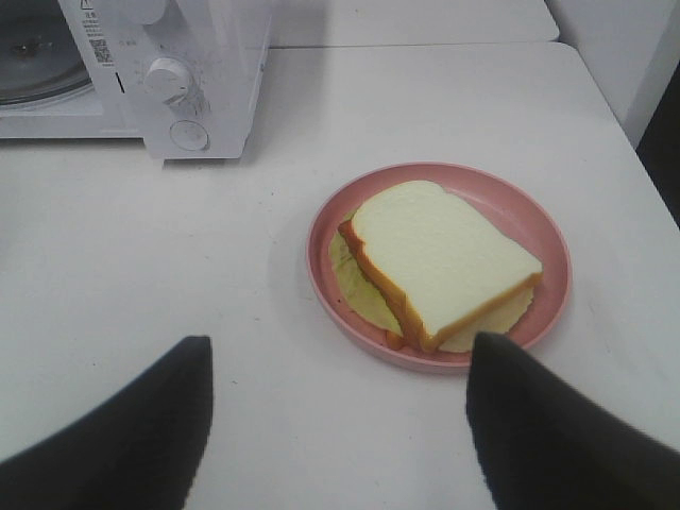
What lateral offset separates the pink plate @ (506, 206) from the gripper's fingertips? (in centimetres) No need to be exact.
For the pink plate @ (506, 206): 16 centimetres to the right.
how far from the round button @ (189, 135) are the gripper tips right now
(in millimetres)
My estimate: 435 millimetres.
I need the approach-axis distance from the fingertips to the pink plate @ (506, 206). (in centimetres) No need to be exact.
It's 35 centimetres.
